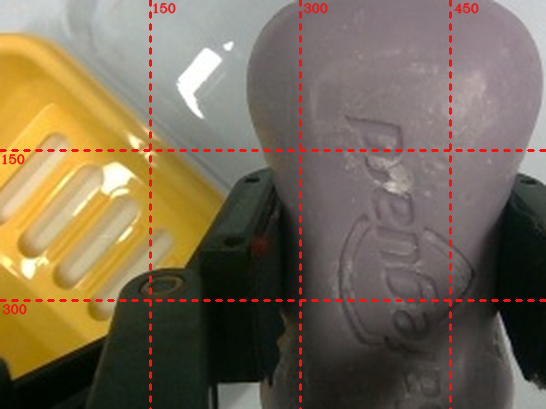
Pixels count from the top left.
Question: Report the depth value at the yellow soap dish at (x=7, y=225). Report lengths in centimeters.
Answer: The yellow soap dish at (x=7, y=225) appears at a camera distance of 19 centimetres.

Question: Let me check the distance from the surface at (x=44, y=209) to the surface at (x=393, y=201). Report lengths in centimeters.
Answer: Straight-line distance, the surface at (x=44, y=209) to the surface at (x=393, y=201): 15 centimetres.

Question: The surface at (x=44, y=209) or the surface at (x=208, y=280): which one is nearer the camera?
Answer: Comparing the surface at (x=44, y=209) with the surface at (x=208, y=280), the nearer to the camera is the surface at (x=208, y=280).

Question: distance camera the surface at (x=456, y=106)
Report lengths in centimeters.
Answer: The surface at (x=456, y=106) is at a depth of 7 centimetres.

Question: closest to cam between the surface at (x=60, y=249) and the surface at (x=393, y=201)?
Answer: Measured from the camera, the closer of the surface at (x=60, y=249) and the surface at (x=393, y=201) is the surface at (x=393, y=201).

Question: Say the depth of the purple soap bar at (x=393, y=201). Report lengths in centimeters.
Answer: The distance between the camera and the purple soap bar at (x=393, y=201) comes out to 8 centimetres.

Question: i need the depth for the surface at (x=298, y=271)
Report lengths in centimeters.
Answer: Measured from the camera, the surface at (x=298, y=271) is 9 centimetres away.

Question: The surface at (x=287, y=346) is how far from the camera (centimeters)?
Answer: The distance from the camera to the surface at (x=287, y=346) is 9 centimetres.

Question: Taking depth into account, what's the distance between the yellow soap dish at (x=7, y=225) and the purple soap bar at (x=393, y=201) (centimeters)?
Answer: The Euclidean distance from the yellow soap dish at (x=7, y=225) to the purple soap bar at (x=393, y=201) measures 16 centimetres.

